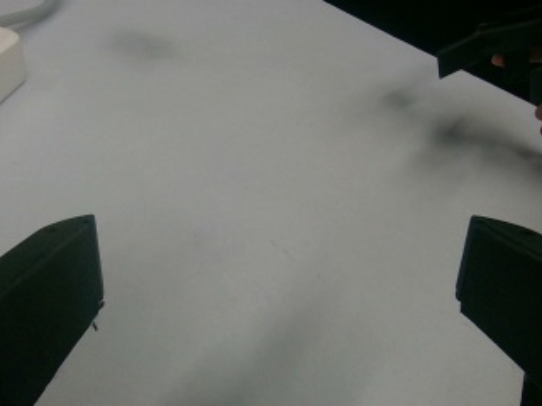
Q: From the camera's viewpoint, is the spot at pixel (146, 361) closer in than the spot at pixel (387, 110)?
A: yep
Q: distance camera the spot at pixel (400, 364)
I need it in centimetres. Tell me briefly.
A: About 17.4 cm from the camera.
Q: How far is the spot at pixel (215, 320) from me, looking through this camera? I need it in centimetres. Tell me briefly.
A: Approximately 16.0 cm.
